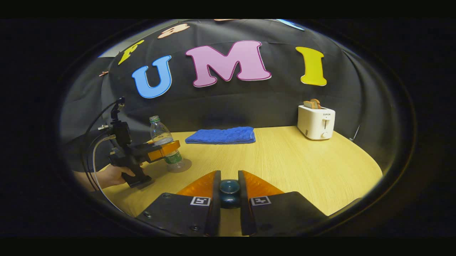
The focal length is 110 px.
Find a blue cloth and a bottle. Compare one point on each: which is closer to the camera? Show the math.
Blue cloth: at (239, 135), depth ≈ 49.8 cm
Bottle: at (160, 134), depth ≈ 25.3 cm
Depths: 25.3 < 49.8
Closer: bottle
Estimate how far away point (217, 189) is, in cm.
9.4
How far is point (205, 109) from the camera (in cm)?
53.7
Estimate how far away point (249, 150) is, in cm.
40.9
